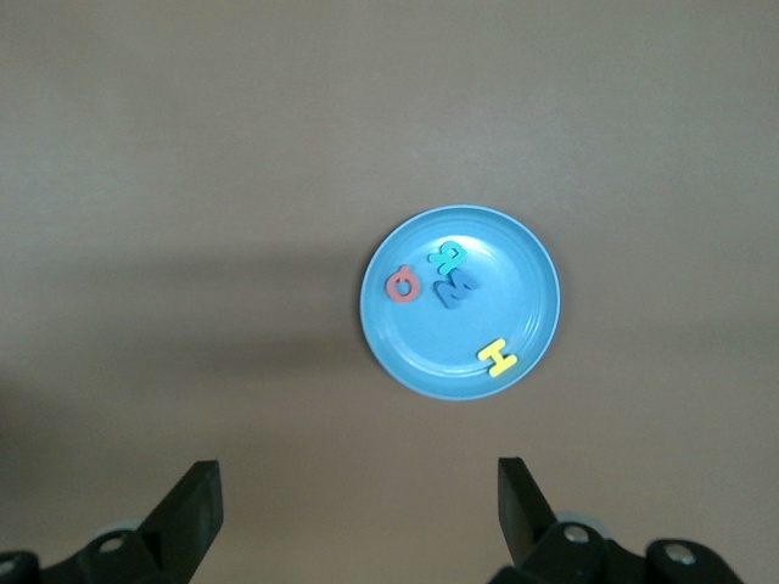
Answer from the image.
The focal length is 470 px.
Fingertips: closer than 0.67m to the blue plate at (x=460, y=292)?
[1] No [2] Yes
2
